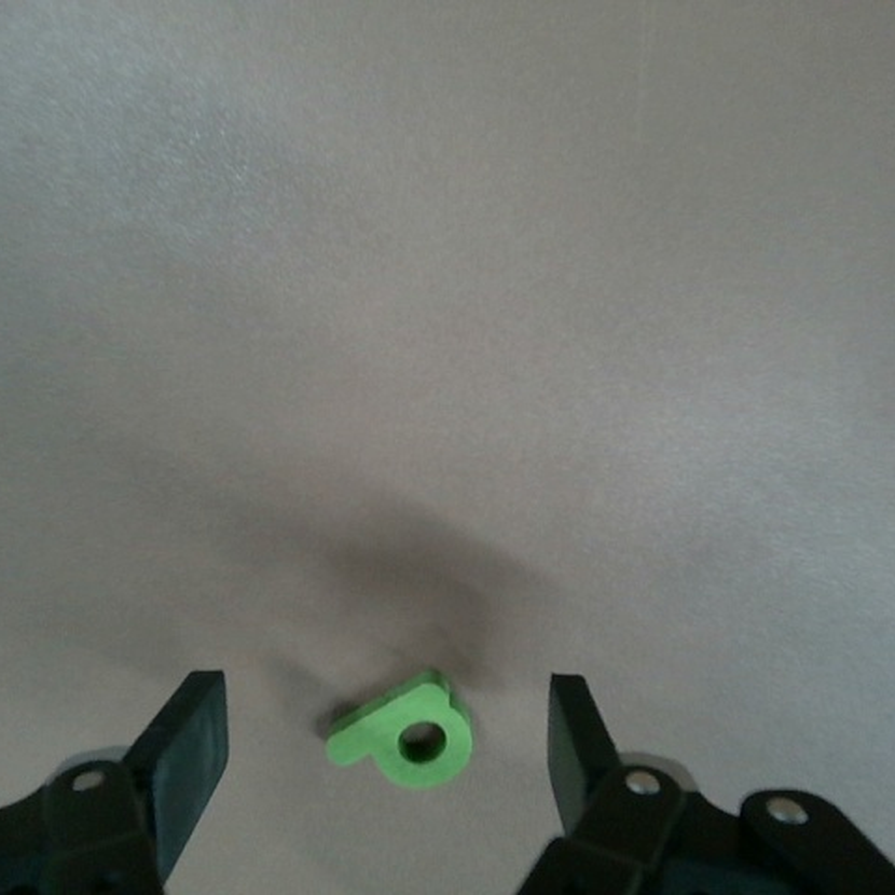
how far forward along the gripper's axis is the green p-like letter relative to the finger tips
Answer: 1.0 centimetres
